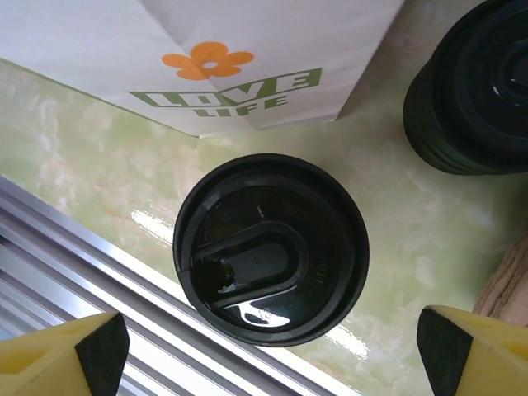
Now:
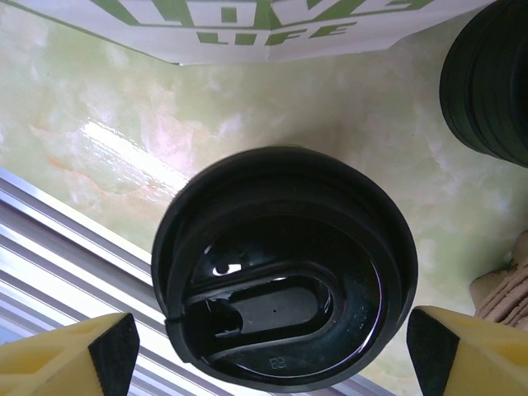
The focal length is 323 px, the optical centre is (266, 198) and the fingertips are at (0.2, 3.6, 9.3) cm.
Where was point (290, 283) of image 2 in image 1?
[267, 239]
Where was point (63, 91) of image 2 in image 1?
[119, 157]
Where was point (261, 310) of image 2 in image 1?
[248, 263]
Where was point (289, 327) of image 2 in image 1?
[269, 278]
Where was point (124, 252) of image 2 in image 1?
[160, 290]
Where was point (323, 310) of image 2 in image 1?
[293, 261]
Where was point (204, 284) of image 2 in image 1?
[207, 244]
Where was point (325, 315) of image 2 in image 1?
[294, 265]
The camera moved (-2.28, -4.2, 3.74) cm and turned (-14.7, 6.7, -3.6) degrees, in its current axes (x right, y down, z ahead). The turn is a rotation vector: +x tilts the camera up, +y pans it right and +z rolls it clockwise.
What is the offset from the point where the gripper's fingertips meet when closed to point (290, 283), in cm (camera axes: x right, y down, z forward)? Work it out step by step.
Same point in image 1: (267, 239)
Lens distortion: small
Corrected for the turn = (267, 239) rotated by (14.7, -6.7, 3.6) degrees = (229, 154)
Parallax in y = 154 − 283 = -129 px
Pixels from centre = 154 − 198 = -44 px
Depth = (focal length × move down − pixels from centre × move ahead) / parallax = (323 × (-4.2) − (-44) × 3.74) / (-129) = (-1356.6 − (-164.56)) / (-129) = -1192.04 / (-129) = 9.2 cm
Right of the camera = (x − centre x) × depth / focal length = (290 − 266) × 9.2 / 323 = 0.7 cm
Down from the camera = (y − centre y) × depth / focal length = (283 − 198) × 9.2 / 323 = 2.4 cm
Offset = (right, down, depth) − fingertips = (0.7, 2.4, 9.2) − (0.2, 3.6, 9.3) = (0.5, -1.2, -0.1) cm
Between the fingers? maybe
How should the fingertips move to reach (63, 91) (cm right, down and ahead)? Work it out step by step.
Same point in image 1: (119, 157)
Lens distortion: small
Corrected for the turn = (119, 157) rotated by (14.7, -6.7, 3.6) degrees = (63, 50)
Parallax in y = 50 − 91 = -41 px
Pixels from centre = 50 − 198 = -148 px
Depth = (focal length × move down − pixels from centre × move ahead) / parallax = (323 × (-4.2) − (-148) × 3.74) / (-41) = (-1356.6 − (-553.52)) / (-41) = -803.08 / (-41) = 19.6 cm
Right of the camera ≈ -12.5 cm
Down from the camera ≈ -6.7 cm
Offset = (right, down, depth) − fingertips = (-12.5, -6.7, 19.6) − (0.2, 3.6, 9.3) = (-12.7, -10.3, 10.3) cm
Between the fingers? no
